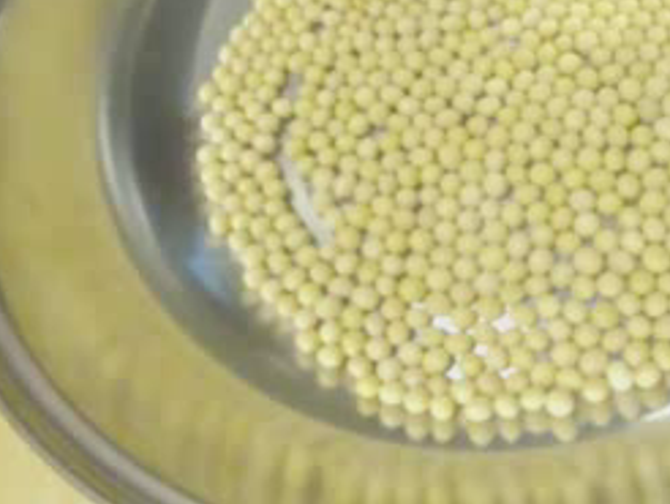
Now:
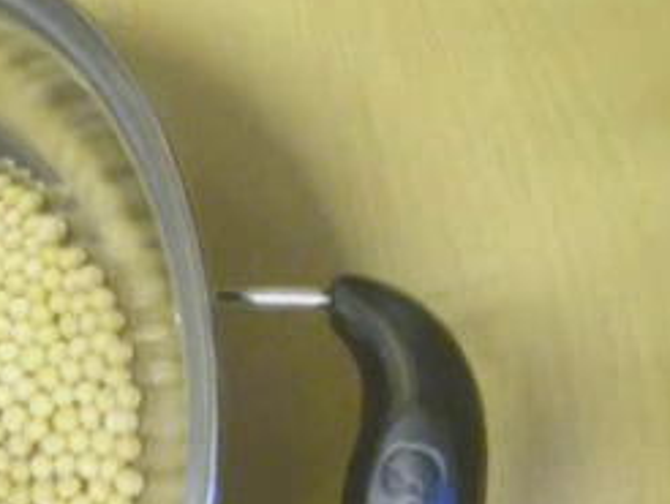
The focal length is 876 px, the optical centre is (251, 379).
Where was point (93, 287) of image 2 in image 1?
out of view
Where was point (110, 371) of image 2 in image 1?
out of view
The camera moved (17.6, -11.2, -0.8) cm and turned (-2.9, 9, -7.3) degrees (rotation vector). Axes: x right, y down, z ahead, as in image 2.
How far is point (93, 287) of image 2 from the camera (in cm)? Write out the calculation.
Match in image 1: out of view, so can't triangulate
Estimated depth ~ 22.2 cm
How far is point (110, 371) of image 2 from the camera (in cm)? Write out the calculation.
Match in image 1: out of view, so can't triangulate
Estimated depth ~ 21.8 cm
